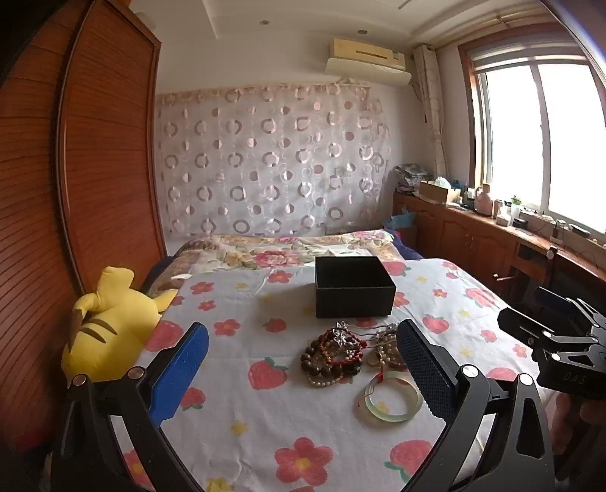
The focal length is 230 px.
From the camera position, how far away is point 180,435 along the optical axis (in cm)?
16.7

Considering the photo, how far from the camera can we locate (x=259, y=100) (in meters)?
1.78

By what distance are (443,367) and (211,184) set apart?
89.06 inches

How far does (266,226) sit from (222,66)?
5.679ft

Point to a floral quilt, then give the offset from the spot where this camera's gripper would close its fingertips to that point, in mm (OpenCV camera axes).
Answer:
(288, 250), offset (-86, -78, 1263)

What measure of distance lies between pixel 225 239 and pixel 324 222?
45.21 inches

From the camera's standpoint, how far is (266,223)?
2.23 m

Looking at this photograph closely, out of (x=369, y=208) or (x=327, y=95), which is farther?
(x=369, y=208)

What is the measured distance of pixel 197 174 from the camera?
194.3cm

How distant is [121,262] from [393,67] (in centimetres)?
269.7

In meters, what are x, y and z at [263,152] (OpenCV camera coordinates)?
(-0.363, -0.967, 1.974)

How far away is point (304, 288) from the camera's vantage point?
0.46m

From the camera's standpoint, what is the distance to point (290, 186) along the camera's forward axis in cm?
213.5

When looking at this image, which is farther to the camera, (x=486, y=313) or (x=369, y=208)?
(x=369, y=208)

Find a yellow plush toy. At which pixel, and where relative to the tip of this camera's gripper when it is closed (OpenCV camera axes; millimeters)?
[110,326], offset (-510, 147, 310)

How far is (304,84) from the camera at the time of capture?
177.0 centimetres

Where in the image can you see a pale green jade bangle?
[393, 396]

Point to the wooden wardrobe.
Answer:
[106, 151]

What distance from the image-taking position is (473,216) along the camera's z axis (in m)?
1.32

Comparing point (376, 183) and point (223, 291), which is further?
point (376, 183)

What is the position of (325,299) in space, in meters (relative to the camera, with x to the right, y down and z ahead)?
(0.034, 0.064, 0.352)
